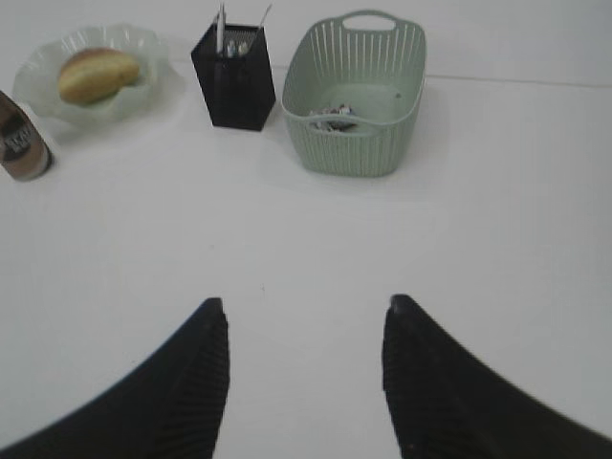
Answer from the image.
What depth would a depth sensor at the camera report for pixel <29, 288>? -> approximately 0.506 m
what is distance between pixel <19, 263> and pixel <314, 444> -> approximately 0.382 m
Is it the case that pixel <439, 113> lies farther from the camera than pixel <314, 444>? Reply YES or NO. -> YES
